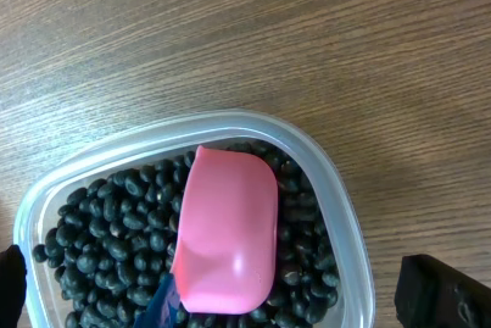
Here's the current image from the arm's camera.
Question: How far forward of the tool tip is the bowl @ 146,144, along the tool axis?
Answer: 0.078 m

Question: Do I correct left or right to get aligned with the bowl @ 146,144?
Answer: left

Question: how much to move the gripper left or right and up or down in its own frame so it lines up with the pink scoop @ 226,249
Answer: right: 0.003 m, then down: 0.036 m

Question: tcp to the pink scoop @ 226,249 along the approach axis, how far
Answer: 0.049 m

